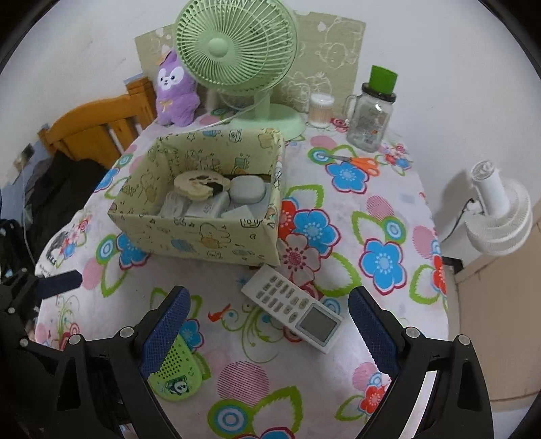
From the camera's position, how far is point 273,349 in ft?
0.685

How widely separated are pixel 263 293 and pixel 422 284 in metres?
0.233

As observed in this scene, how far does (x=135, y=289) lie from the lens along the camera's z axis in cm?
24.2

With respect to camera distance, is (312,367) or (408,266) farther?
(408,266)

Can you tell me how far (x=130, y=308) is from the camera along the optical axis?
0.747ft

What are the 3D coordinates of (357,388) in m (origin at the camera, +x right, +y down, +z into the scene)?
(0.103, 0.185, 0.176)

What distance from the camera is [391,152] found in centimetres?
40.1

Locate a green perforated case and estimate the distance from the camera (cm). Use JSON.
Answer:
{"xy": [172, 371], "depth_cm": 18.2}

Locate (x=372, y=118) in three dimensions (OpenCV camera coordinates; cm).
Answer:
(20.1, -22.1, 32.7)

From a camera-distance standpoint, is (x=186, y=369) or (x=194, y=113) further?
(x=194, y=113)

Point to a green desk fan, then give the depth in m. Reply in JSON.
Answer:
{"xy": [237, 57], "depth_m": 0.223}

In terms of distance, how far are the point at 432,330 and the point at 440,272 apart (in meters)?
0.097

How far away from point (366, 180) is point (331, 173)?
0.222ft

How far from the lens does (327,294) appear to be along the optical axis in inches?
9.53

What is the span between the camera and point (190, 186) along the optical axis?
26.4 cm

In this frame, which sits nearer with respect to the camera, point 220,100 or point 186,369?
point 186,369

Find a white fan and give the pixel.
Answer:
(497, 216)

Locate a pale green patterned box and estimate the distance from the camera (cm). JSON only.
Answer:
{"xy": [203, 236], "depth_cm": 19.5}

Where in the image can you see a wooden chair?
(98, 132)

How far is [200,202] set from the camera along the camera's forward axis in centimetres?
27.1

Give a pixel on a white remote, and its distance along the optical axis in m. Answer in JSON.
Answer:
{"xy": [292, 312], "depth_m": 0.214}

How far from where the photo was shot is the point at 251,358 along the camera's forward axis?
203 millimetres

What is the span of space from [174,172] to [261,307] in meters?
0.259
